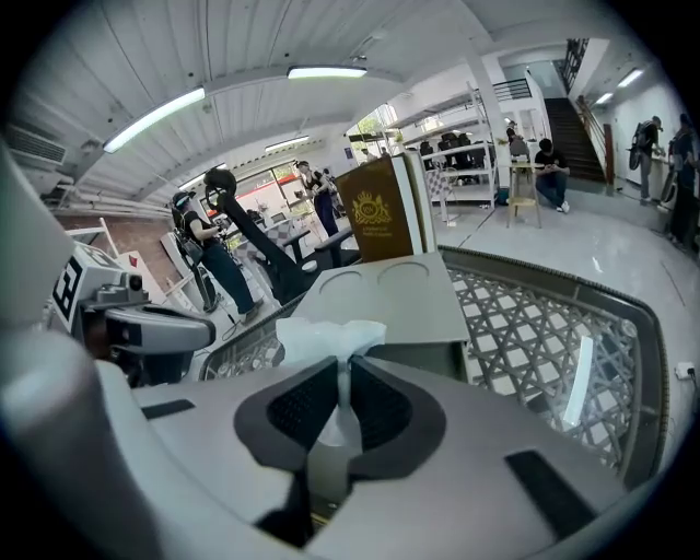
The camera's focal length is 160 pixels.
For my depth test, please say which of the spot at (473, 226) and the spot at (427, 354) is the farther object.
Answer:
spot at (473, 226)
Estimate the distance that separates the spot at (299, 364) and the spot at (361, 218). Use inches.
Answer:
11.9
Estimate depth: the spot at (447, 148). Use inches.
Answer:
97.5
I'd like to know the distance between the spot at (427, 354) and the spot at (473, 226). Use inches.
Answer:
90.8
